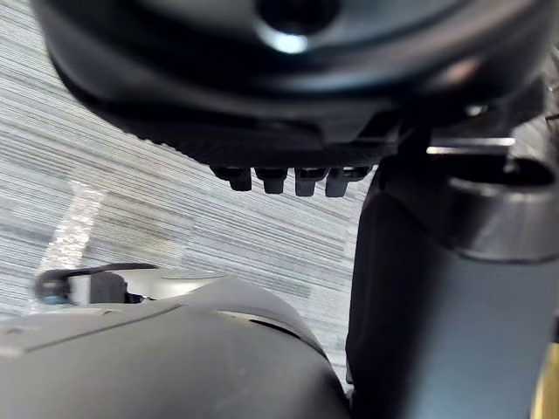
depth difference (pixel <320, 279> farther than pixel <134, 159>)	13.0 cm
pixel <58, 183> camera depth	44.3 cm
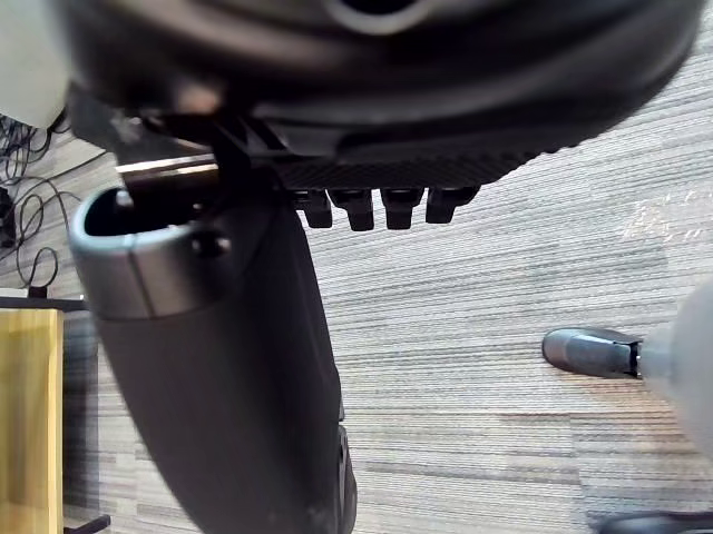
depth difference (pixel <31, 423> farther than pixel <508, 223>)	22.3 cm
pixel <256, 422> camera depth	5.4 cm
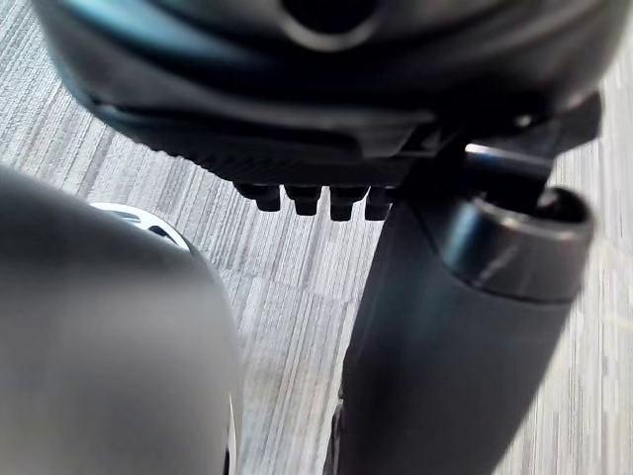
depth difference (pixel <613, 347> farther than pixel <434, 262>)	92.9 cm
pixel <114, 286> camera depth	11.0 cm
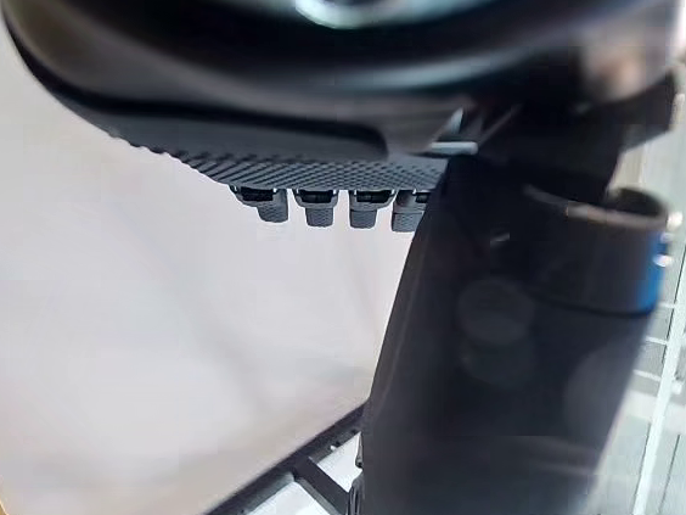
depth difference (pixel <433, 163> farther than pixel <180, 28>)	3.7 cm
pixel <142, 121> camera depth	5.0 cm
